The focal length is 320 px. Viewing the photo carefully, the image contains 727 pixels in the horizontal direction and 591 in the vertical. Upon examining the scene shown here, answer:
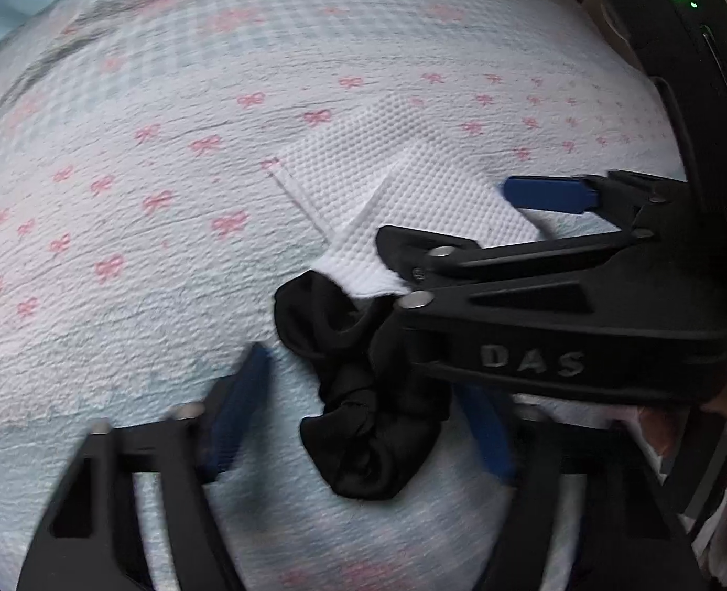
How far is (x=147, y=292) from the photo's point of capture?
113 mm

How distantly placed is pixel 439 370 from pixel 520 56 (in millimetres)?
310

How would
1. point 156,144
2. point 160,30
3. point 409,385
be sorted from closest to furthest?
point 409,385
point 156,144
point 160,30

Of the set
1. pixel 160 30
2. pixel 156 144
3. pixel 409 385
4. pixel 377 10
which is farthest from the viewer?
pixel 377 10

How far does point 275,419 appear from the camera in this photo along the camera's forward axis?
0.370ft

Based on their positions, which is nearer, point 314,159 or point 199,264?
point 199,264

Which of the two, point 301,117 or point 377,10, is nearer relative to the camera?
point 301,117

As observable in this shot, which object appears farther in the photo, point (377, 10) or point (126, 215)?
point (377, 10)

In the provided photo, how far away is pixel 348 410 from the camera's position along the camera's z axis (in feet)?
0.335

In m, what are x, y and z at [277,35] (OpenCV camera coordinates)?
(-0.060, -0.178, 0.164)

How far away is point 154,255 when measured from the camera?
0.117 meters

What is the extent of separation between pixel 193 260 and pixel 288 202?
4.9 centimetres

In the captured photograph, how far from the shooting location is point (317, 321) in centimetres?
10.5

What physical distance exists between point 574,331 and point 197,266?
0.130m

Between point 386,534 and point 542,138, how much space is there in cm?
25.6

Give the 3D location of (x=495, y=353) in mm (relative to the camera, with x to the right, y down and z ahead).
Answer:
(28, 13, 65)

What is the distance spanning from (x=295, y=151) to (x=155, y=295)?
0.092 meters

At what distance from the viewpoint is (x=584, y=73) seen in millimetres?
245

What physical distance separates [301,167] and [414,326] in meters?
0.103

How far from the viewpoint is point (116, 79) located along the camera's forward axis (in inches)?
5.23

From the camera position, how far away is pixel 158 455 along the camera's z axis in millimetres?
62

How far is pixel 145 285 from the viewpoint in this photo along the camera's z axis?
0.113 metres

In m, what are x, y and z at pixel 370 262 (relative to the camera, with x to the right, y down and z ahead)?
(0.003, -0.014, 0.135)
